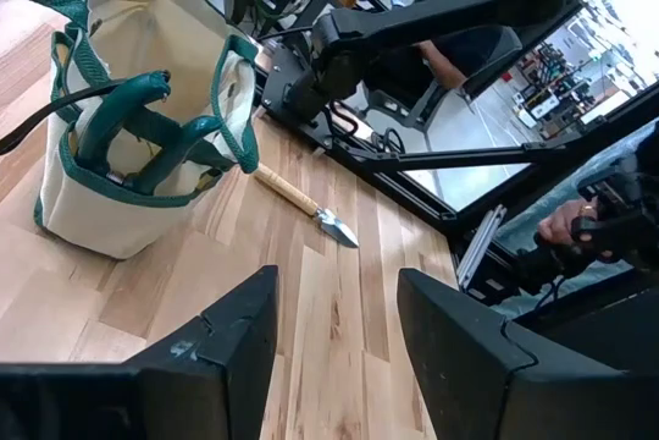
**Question:** Determine the left-right offset of the wooden tool handle from the fingertips.
**Answer:** 4.9 cm to the left.

**Question:** How much more forward travel do the fingers need to be level with the wooden tool handle?
**Answer:** Roughly 37.2 cm.

